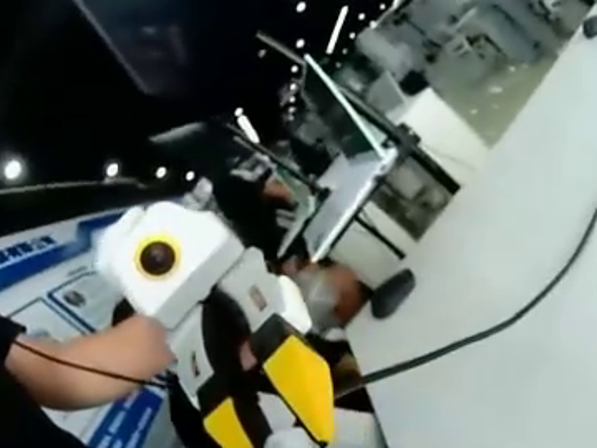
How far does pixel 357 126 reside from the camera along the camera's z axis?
631mm

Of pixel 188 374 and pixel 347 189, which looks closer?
pixel 188 374

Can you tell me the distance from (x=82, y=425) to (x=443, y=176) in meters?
1.695

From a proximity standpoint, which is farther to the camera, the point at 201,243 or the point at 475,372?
the point at 475,372

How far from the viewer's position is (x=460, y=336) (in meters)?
0.367

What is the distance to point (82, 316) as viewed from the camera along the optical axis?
1672mm

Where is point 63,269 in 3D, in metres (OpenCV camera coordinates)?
(-1.500, 0.211, 1.881)

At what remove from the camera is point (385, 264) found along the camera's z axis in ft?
6.319

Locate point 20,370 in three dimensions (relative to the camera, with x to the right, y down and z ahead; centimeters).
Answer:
(-33.2, 15.1, 29.2)

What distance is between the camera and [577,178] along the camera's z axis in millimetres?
350

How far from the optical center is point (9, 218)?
1751 mm

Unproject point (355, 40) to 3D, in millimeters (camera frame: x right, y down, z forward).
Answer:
(886, -2975, 5021)

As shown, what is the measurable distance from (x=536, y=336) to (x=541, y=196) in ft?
0.736

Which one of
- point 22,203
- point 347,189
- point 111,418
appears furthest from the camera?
point 22,203

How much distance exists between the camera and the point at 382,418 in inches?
14.64

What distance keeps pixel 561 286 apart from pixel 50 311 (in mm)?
2039

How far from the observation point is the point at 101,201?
3.020 m

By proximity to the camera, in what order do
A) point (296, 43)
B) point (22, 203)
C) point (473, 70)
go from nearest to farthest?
point (22, 203)
point (473, 70)
point (296, 43)

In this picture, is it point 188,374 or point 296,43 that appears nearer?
point 188,374

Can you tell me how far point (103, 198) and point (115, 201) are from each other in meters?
0.192

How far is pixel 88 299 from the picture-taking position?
184.2 cm

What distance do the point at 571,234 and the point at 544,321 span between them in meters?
0.115

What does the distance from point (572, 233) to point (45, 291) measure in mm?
2176
